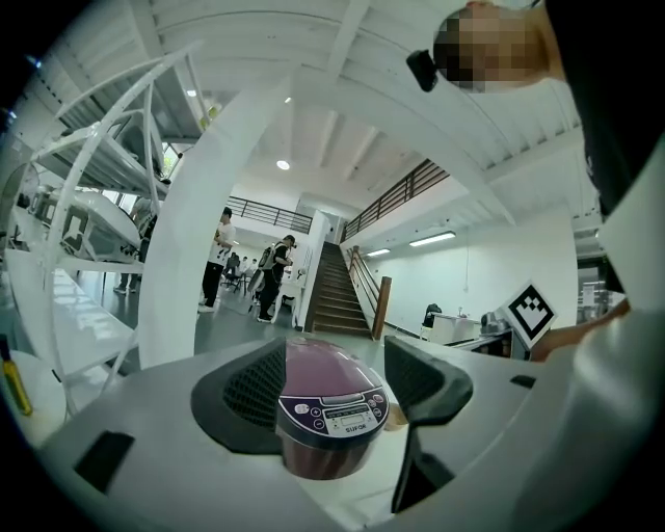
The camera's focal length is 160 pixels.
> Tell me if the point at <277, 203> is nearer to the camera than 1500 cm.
Yep
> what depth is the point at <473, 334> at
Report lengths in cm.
182.3 cm
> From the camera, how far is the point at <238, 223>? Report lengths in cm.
549.2 cm
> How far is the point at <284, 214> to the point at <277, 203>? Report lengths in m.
0.840 m
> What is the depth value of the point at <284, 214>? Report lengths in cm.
612.2 cm
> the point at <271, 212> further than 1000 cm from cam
Nope
